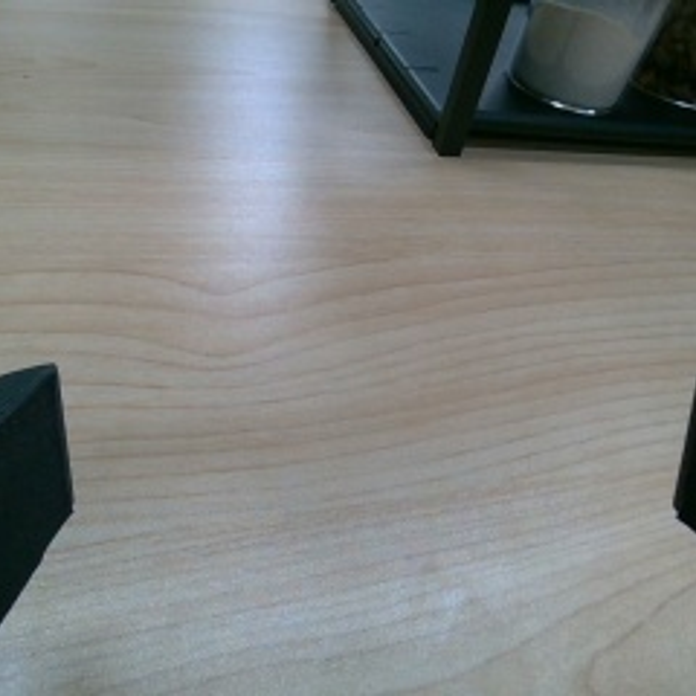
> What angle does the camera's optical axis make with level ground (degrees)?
44
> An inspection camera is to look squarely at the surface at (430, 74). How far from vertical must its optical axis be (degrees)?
4
